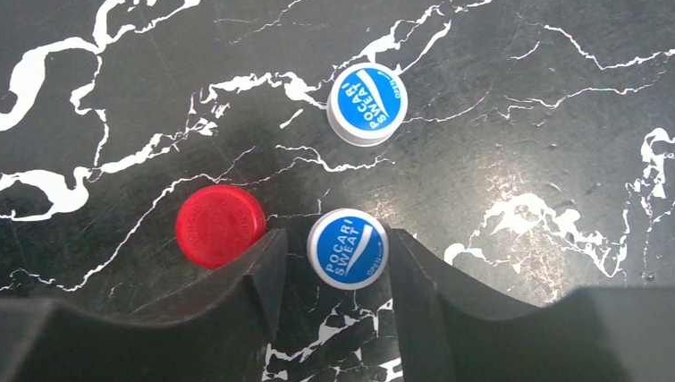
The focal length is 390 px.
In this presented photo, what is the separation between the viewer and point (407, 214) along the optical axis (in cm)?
15.9

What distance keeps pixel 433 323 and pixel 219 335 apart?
0.045 meters

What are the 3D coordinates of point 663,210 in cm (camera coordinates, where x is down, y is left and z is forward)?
(0.9, -14.5, 16.9)

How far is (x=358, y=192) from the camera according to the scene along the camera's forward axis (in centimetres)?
15.8

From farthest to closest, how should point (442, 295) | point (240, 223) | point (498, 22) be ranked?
point (498, 22), point (240, 223), point (442, 295)

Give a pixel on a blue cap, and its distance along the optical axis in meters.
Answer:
[348,248], 0.139 meters

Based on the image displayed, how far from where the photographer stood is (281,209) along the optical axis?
155 mm

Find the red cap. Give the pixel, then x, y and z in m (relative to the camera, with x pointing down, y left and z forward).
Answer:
(221,224), at (0.012, 0.042, 0.140)

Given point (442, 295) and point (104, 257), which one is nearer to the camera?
point (442, 295)

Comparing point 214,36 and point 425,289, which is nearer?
point 425,289

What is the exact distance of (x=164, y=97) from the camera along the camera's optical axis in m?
0.153

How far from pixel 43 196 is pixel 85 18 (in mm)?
72

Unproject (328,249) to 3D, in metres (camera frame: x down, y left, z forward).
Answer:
(0.021, 0.003, 0.138)

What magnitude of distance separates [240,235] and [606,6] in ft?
0.619

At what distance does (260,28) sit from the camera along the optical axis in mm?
158

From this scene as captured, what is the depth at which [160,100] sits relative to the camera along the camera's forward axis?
0.502 ft

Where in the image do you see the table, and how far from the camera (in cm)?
(544, 75), 16.7 cm

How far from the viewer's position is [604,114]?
0.554ft

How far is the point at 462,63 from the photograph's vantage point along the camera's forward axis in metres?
0.164
